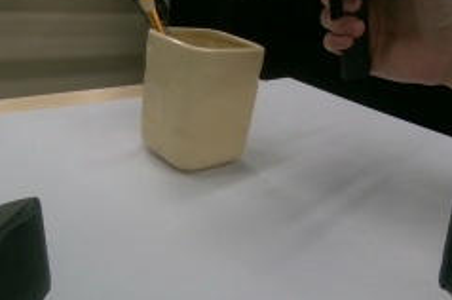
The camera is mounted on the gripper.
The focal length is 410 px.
20 centimetres wide hole, the cup located at (x=200, y=99) pass or not
True or false?

true

At what distance from the camera does the cup located at (x=200, y=99) appear (centimetres)? Leave out the unit.

33

